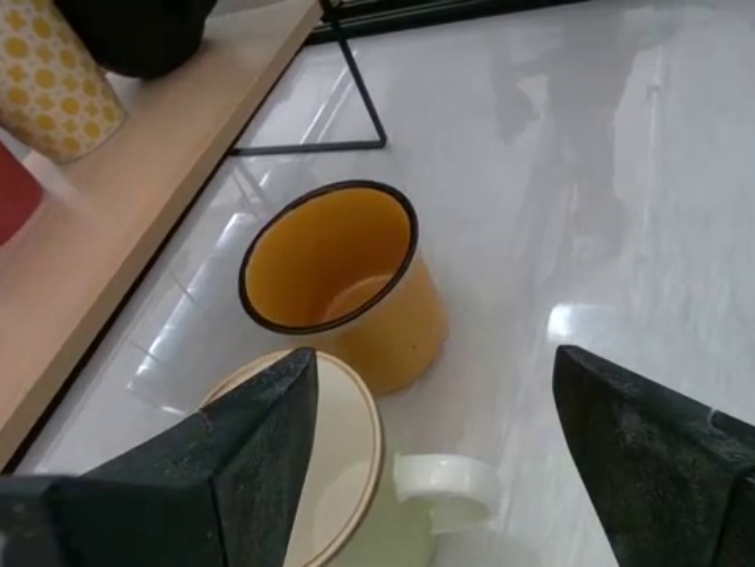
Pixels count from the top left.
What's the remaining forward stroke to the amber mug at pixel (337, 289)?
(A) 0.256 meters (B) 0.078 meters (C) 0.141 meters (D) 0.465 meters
A

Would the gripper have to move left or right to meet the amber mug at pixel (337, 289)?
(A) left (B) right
A

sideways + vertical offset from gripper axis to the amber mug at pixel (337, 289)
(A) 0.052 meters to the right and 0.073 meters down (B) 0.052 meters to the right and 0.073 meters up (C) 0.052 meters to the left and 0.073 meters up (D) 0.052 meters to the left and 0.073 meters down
D

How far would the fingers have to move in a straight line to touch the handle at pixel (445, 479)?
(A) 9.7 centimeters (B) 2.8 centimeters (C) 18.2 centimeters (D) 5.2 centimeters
A

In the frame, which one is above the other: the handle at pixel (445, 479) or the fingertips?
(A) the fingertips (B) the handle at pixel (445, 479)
A

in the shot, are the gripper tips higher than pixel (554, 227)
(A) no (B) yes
A

